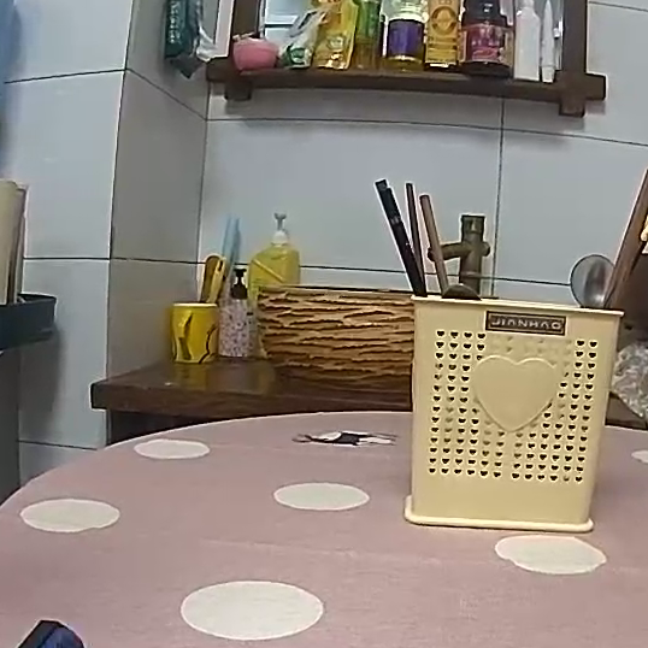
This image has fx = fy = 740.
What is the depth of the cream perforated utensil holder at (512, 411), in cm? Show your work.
True span ≈ 13.0 cm
Edges: (413, 410), (605, 420)
Span in pixels = √((605 - 413)² + (420 - 410)²) = 192 px
Distance = focal length · true span / span in pixels = 740 · 13.0 / 192 = 50.1 cm
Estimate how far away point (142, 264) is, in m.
1.165
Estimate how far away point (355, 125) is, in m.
1.370
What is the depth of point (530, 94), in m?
1.297
